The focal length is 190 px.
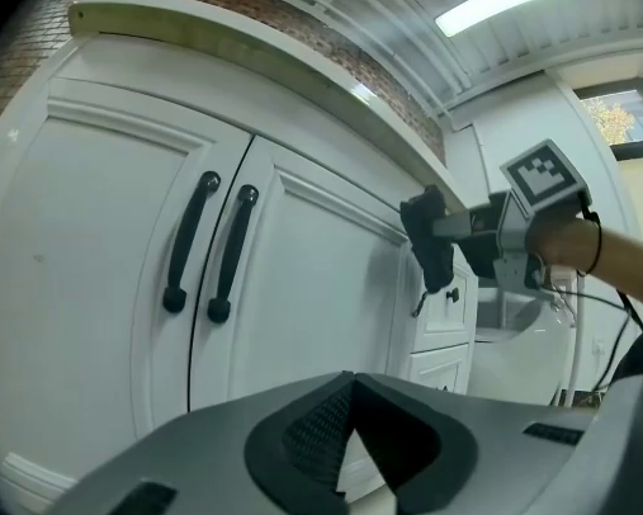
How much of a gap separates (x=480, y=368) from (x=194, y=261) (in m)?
0.989

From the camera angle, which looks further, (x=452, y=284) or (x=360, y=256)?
(x=452, y=284)

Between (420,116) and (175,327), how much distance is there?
234.7 centimetres

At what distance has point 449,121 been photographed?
174.9cm

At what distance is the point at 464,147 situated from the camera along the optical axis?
1534 millimetres

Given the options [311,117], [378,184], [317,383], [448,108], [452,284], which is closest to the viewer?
[317,383]

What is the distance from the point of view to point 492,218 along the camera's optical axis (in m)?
0.155

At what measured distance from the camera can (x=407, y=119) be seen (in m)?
1.397

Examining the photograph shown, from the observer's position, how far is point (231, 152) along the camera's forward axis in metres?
0.185

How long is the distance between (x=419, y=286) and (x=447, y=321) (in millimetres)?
154

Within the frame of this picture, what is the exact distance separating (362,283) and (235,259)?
0.526 ft

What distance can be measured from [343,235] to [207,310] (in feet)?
0.563

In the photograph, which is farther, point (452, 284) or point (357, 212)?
point (452, 284)

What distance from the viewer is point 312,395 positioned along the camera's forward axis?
0.241 feet

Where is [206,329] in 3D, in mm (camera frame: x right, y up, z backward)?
(-106, -62, -156)

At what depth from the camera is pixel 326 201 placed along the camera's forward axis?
0.234 metres

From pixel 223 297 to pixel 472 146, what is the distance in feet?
7.799

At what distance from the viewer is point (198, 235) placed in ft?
0.538

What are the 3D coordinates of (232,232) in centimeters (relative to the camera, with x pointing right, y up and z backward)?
(-7.5, 2.2, -15.9)

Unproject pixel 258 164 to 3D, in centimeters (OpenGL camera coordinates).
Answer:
(-6.9, 10.0, -19.7)

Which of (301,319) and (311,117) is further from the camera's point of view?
(311,117)

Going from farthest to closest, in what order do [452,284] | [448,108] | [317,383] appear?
1. [448,108]
2. [452,284]
3. [317,383]

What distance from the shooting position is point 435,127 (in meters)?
1.737
